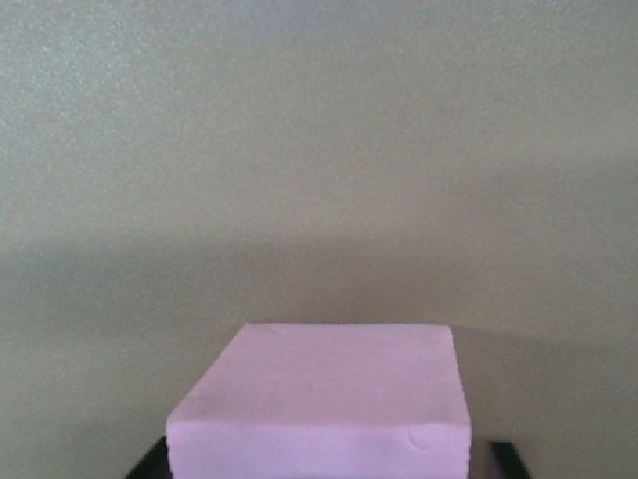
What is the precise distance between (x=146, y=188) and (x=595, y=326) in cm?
13.9

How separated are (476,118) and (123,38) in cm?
9.8

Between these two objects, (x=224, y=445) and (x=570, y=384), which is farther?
(x=570, y=384)

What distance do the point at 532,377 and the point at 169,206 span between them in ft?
0.40

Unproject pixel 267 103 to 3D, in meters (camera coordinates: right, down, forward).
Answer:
(-0.014, -0.037, 0.151)

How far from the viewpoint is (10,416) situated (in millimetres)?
186

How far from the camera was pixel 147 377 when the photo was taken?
0.18 meters

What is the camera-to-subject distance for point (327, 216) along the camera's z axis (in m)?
0.15

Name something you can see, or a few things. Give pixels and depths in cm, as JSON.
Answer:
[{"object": "block", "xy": [319, 413], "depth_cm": 11.1}]

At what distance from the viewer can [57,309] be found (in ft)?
0.57

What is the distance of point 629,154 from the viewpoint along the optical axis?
0.14 meters

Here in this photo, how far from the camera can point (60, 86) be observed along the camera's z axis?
159 millimetres

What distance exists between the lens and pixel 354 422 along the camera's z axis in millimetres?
107

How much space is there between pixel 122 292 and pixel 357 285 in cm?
7.3

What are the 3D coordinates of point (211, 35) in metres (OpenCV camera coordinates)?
(-0.029, -0.055, 0.150)

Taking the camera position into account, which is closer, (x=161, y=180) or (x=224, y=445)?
(x=224, y=445)

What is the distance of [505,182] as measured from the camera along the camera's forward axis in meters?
0.15
